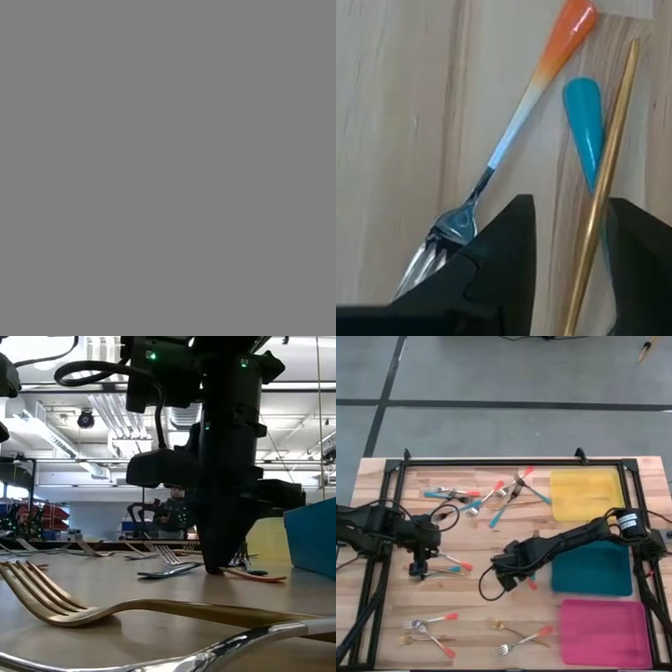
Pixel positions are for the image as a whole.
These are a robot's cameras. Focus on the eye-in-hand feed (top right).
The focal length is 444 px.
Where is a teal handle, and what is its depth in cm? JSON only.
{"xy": [584, 126], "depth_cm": 21.6}
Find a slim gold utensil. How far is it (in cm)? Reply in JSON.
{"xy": [611, 148], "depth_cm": 21.6}
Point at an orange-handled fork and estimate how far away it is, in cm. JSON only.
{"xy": [560, 41], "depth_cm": 22.0}
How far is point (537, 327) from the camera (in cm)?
20.9
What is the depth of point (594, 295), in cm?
21.3
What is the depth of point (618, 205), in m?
0.101
